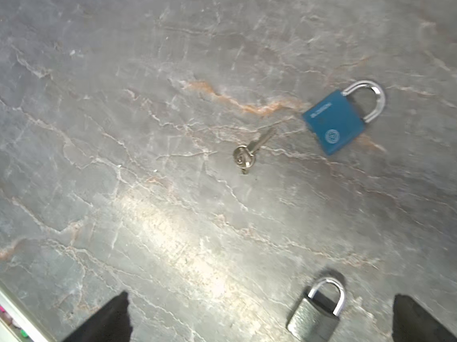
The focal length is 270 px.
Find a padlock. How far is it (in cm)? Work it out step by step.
Location: (332, 118)
Edges: (316, 135), (381, 87)
Apparent size = sqrt((381 - 316)^2 + (135 - 87)^2) = 81 px
True size ≈ 6.4 cm
Depth = focal length * true size / apparent size = 270 * 6.4 / 81 = 21.3 cm
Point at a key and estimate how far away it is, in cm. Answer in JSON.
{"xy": [244, 155], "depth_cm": 23.1}
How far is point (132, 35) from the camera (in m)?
0.249
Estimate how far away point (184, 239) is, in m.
0.232
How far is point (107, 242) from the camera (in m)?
0.239
